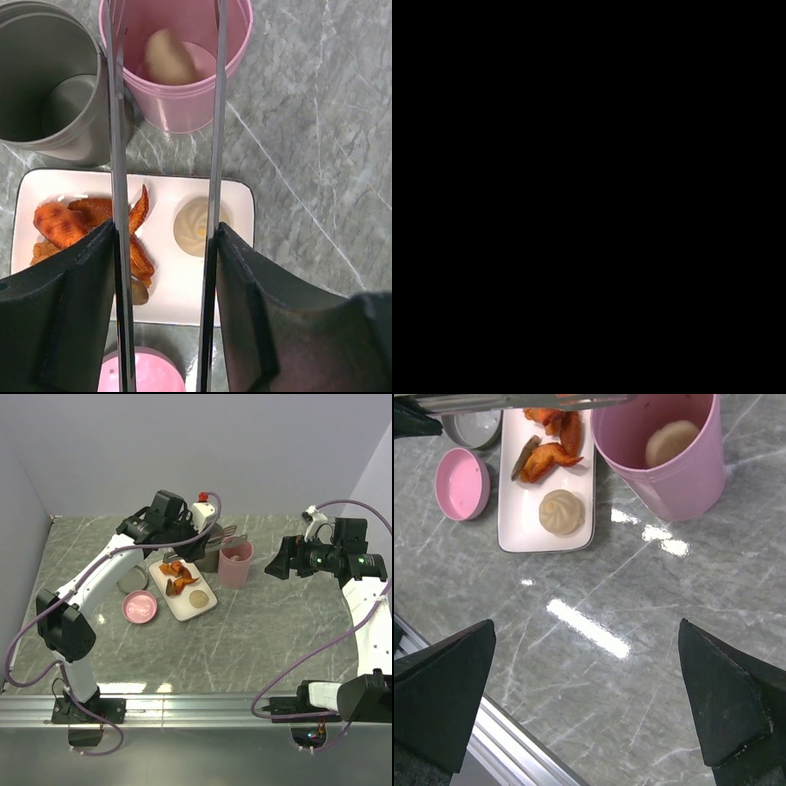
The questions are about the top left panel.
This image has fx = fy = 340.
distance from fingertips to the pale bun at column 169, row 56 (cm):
20.5
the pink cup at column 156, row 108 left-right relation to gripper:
left
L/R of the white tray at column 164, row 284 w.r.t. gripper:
left
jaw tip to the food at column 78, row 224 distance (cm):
20.9
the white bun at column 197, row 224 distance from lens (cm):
33.7
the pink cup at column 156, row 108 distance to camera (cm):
28.7
